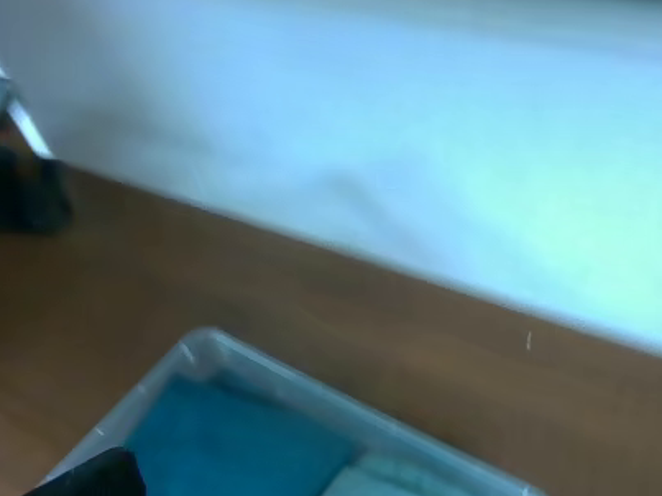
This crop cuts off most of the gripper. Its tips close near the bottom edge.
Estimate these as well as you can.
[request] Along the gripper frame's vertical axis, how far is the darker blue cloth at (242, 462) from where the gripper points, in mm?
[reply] 268 millimeters down
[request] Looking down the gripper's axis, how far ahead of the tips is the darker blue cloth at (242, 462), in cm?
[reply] approximately 28.8 centimeters
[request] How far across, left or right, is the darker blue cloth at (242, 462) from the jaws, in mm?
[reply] 138 millimeters left
